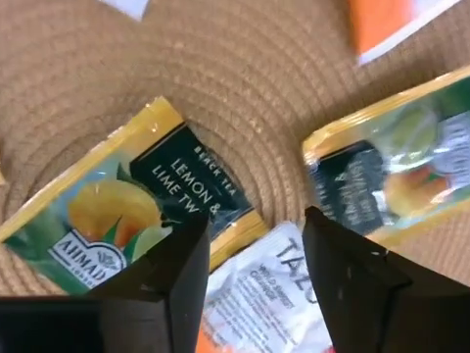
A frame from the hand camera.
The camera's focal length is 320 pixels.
1. How far laterally do the gripper fingers have to travel to be aligned with the green tea sachet at 400,163? I need it in centimeters.
6.1 centimetres to the right
2. how far ahead of the gripper tips is the green tea sachet at 400,163 along its axis
I need it in centimeters.
3.3 centimetres
